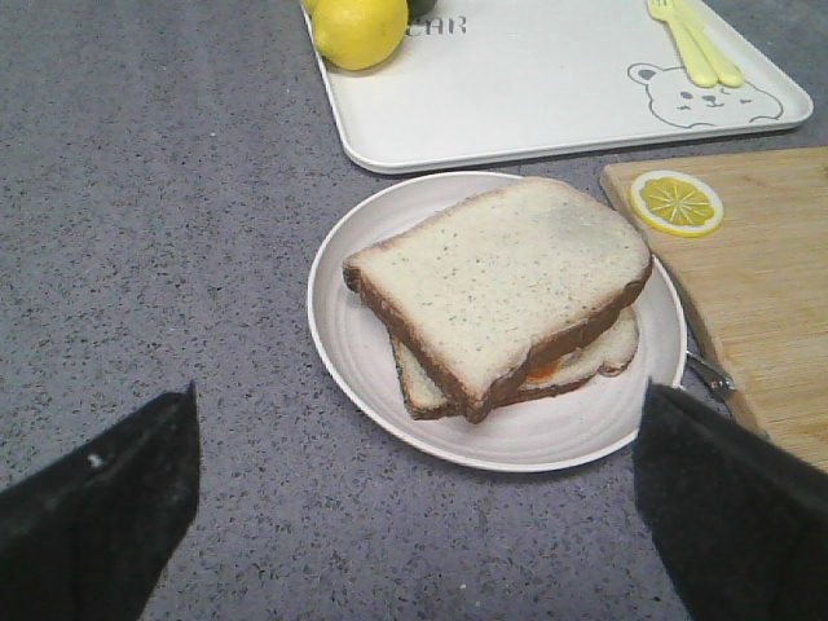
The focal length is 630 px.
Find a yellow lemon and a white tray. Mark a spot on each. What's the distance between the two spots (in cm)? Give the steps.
Yellow lemon: at (674, 201), depth ≈ 40.5 cm
White tray: at (498, 80), depth ≈ 51.8 cm
Offset across the image ≈ 14.8 cm
Depth offset = 51.8 - 40.5 = 11.3 cm
Straight-line distance = √(offset across the image² + depth offset²) = √(14.8² + 11.3²) = 18.6 cm
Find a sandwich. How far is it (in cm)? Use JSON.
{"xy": [507, 281], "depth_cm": 31.0}
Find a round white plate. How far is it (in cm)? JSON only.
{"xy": [576, 427], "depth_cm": 31.1}
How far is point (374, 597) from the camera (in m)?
0.26
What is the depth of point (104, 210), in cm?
39.3
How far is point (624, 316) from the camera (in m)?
0.34
